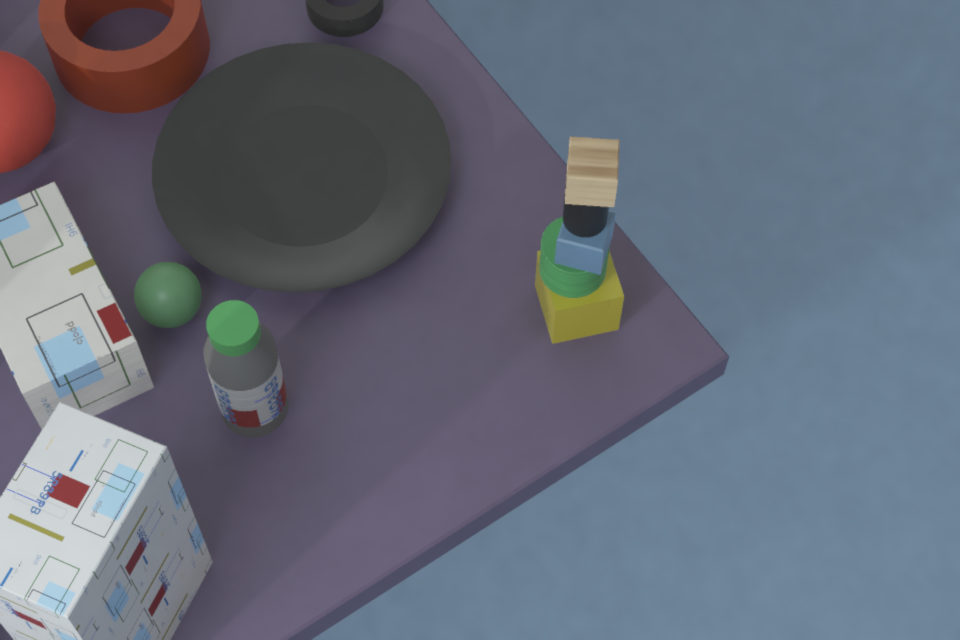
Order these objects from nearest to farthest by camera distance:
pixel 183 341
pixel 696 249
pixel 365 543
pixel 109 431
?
pixel 109 431, pixel 365 543, pixel 183 341, pixel 696 249

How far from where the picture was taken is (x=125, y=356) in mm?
1000

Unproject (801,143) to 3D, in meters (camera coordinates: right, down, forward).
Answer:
(0.392, -0.215, 2.002)

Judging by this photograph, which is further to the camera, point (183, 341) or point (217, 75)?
point (217, 75)

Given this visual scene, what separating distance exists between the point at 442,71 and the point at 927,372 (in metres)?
0.900

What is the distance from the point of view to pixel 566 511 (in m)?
1.773

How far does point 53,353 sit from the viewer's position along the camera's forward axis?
987 mm

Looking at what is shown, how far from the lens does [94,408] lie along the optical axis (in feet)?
3.385

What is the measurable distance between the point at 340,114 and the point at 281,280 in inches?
5.70

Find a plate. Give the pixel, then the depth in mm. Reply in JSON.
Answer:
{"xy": [301, 167], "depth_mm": 1125}

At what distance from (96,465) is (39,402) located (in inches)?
6.84

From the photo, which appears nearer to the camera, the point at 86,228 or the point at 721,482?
the point at 86,228

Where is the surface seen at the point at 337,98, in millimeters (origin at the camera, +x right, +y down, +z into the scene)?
(-100, -155, 1149)

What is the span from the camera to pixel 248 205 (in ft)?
3.643

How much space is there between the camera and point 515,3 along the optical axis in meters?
2.102

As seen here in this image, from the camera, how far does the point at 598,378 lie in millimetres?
1055

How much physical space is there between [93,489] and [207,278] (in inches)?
11.12

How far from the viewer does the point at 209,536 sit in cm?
100.2
